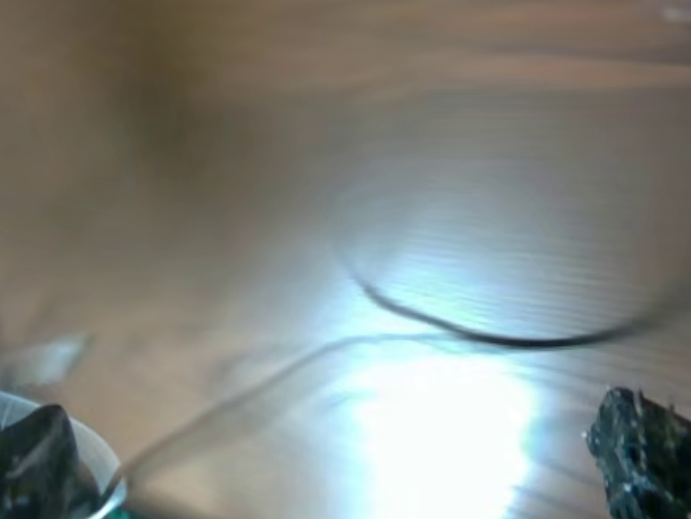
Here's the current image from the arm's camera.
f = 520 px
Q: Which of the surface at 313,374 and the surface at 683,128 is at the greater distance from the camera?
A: surface at 313,374
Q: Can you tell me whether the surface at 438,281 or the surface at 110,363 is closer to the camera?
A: surface at 438,281
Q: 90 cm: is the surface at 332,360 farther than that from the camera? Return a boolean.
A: False
